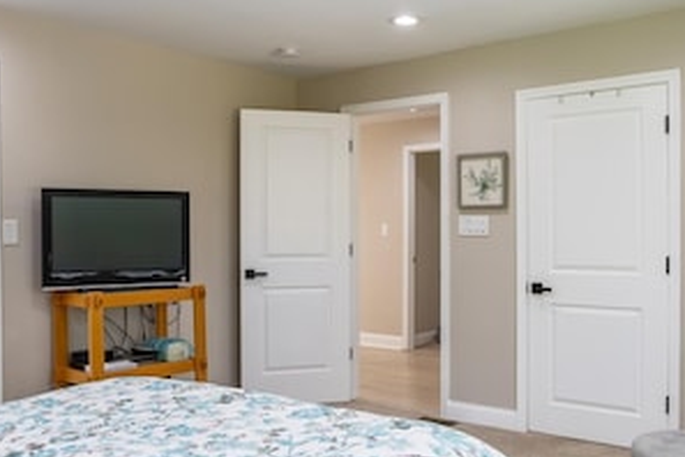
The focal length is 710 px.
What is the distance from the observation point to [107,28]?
4.08m

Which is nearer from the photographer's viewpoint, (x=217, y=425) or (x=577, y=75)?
(x=217, y=425)

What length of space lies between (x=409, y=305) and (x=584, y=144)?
11.9ft

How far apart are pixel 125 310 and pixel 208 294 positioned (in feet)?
1.84

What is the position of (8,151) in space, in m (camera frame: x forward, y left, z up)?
(3.75, 1.72, 0.40)

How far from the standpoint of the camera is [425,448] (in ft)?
5.27

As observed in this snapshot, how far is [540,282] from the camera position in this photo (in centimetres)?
412

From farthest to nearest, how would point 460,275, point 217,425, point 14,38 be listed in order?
1. point 460,275
2. point 14,38
3. point 217,425

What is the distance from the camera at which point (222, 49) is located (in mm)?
4517

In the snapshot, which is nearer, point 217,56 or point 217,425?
point 217,425

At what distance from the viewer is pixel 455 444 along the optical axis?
1664 mm

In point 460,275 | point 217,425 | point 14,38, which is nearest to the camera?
point 217,425

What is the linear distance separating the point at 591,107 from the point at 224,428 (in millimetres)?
2943

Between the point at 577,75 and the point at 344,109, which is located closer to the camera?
the point at 577,75

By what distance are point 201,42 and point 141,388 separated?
264 centimetres

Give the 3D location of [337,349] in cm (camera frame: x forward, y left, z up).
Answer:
(498, 3, -84)

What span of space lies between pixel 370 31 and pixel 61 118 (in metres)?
1.77

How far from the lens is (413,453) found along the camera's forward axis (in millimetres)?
1568

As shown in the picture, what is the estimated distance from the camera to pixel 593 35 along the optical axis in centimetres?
391

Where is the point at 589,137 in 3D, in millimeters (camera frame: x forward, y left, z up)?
(3945, -1388, 511)

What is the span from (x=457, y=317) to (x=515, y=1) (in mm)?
1956

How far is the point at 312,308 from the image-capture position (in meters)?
4.91

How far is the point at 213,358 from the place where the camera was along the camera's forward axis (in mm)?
4747
